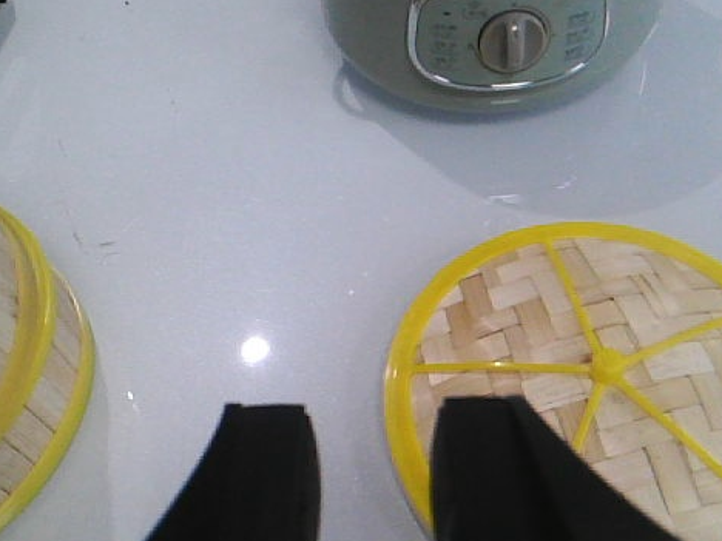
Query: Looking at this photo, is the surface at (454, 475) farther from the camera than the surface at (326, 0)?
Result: No
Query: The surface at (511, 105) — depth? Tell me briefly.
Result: Depth: 50.0cm.
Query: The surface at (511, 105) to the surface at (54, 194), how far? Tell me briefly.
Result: I'd say 31.9cm.
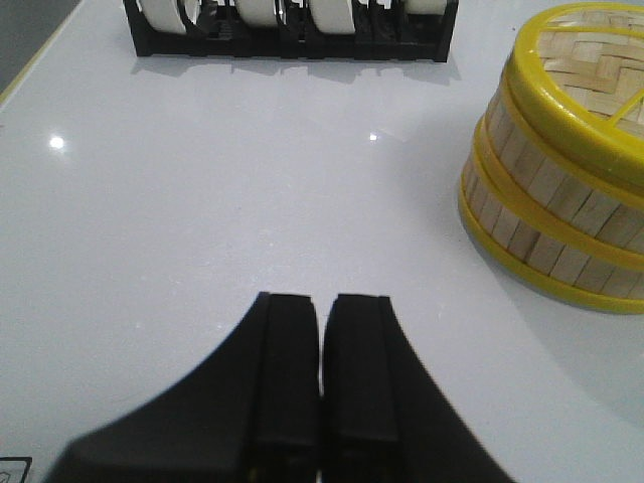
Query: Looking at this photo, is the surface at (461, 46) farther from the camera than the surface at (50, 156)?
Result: Yes
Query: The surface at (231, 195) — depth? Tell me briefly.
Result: Depth: 45.4cm.
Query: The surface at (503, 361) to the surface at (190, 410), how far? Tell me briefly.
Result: I'd say 31.4cm.
